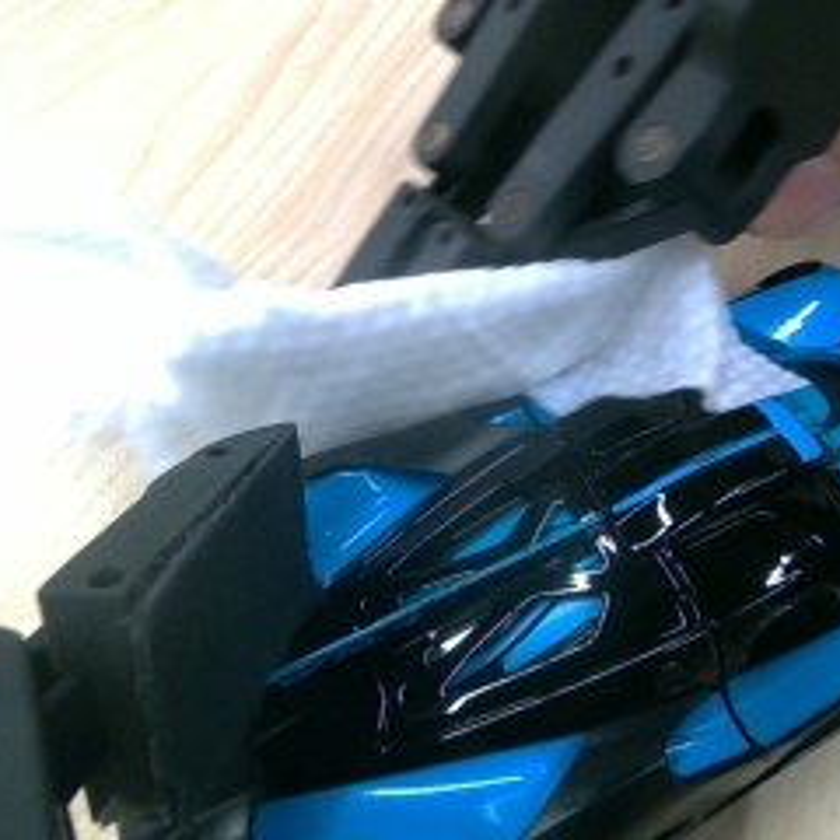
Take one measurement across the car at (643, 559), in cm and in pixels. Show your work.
Actual span ≈ 5.3 cm
Edges: (584, 407), (735, 795)
Apparent span = √((735 − 584)² + (795 − 407)²) = 416 px
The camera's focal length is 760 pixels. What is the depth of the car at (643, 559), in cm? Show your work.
Depth = focal length × actual span ÷ apparent span = 760 × 5.3 ÷ 416 = 9.7 cm
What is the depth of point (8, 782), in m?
0.046
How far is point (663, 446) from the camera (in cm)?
10.2
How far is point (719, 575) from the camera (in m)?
0.093
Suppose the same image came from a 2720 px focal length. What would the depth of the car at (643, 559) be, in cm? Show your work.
Depth = focal length × actual span ÷ apparent span = 2720 × 5.3 ÷ 416 = 34.7 cm
